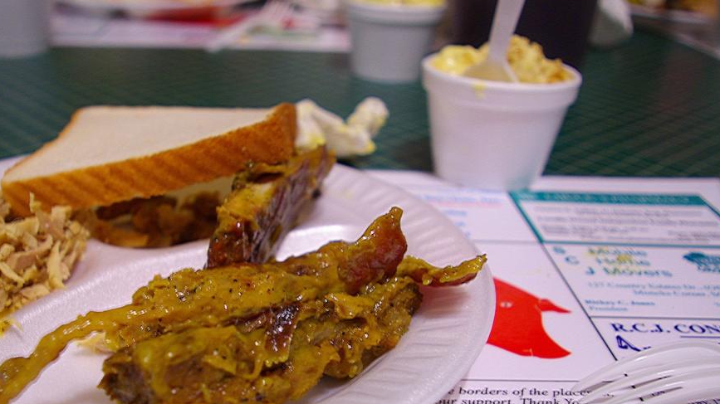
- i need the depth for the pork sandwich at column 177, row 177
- 30.6 cm
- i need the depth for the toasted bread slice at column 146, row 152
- 30.7 cm
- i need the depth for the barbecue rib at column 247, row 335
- 22.1 cm
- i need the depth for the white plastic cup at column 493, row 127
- 36.8 cm
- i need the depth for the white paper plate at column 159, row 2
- 66.2 cm
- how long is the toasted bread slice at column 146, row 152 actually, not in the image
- 11.7 cm
